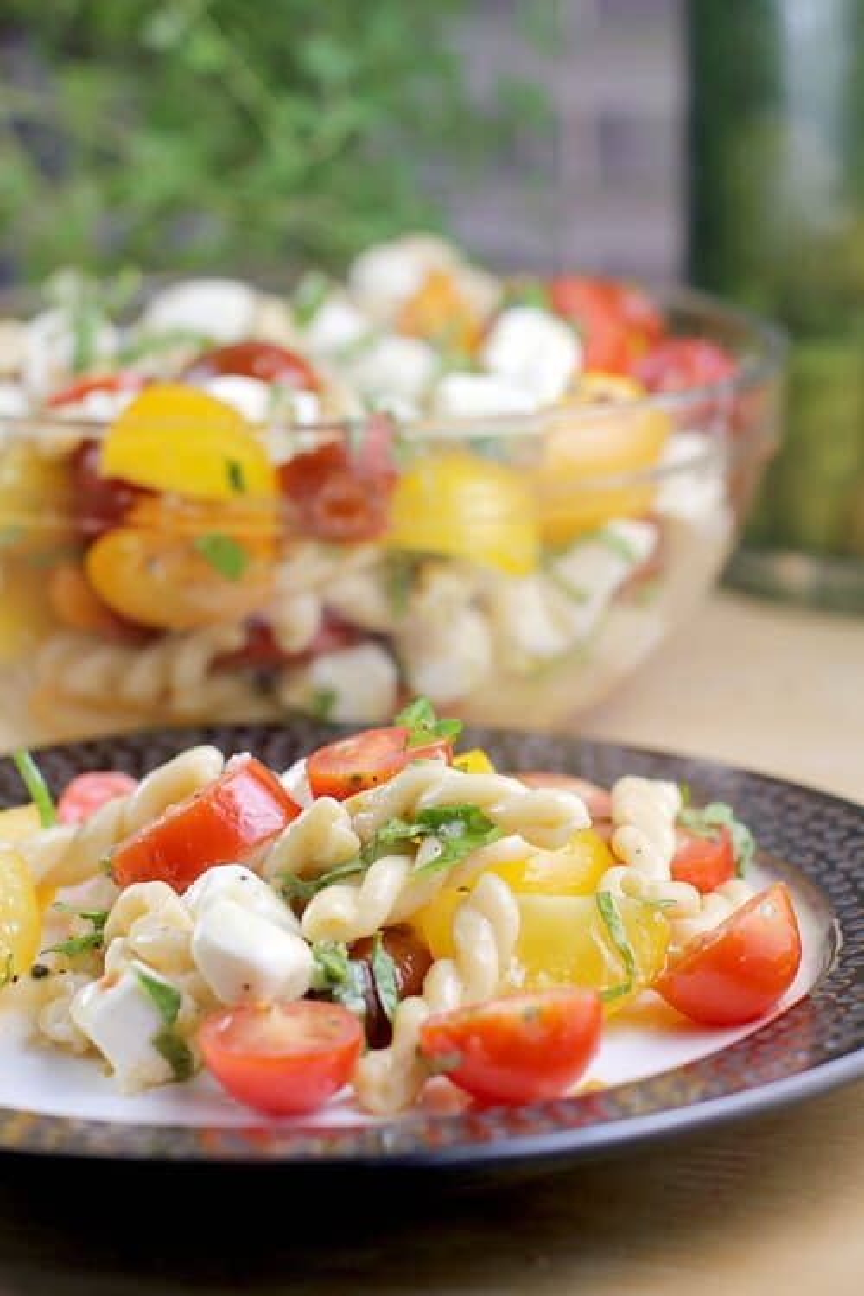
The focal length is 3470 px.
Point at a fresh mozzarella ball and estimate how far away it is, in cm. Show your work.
Location: (123, 1025)
Edge pixels: (104, 977), (147, 1086)
Apparent size = √((147 - 104)² + (1086 - 977)²) = 117 px
Real size ≈ 1.8 cm
Distance = focal length · real size / apparent size = 3470 · 1.8 / 117 = 53.4 cm
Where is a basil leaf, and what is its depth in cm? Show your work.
Location: (384, 977)
Edge pixels: (377, 932), (391, 1020)
Apparent size = √((391 - 377)² + (1020 - 932)²) = 89 px
Real size ≈ 1.4 cm
Distance = focal length · real size / apparent size = 3470 · 1.4 / 89 = 54.6 cm
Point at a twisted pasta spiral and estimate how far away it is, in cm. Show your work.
Location: (443, 994)
Edge pixels: (367, 1110), (510, 890)
Apparent size = √((510 - 367)² + (1110 - 890)²) = 262 px
Real size ≈ 4.2 cm
Distance = focal length · real size / apparent size = 3470 · 4.2 / 262 = 55.6 cm
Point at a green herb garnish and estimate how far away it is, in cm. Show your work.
Location: (619, 944)
Edge pixels: (607, 892), (624, 994)
Apparent size = √((624 - 607)² + (994 - 892)²) = 103 px
Real size ≈ 1.7 cm
Distance = focal length · real size / apparent size = 3470 · 1.7 / 103 = 57.3 cm
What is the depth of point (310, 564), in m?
0.744
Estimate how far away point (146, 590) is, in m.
0.750
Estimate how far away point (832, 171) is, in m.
0.929
